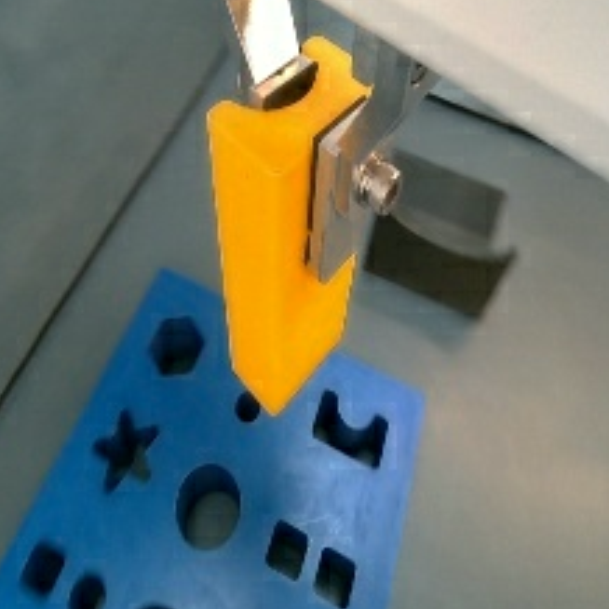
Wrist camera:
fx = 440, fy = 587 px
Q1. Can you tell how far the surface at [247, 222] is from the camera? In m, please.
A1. It's about 0.129 m away.

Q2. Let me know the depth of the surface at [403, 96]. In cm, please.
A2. Estimated at 10.0 cm.

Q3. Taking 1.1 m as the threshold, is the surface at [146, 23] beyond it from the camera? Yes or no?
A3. no

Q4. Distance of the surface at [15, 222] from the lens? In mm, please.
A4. About 350 mm.

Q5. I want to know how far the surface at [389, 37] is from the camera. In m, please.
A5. Somewhere near 0.077 m.

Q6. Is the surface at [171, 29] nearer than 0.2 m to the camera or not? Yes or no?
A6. no

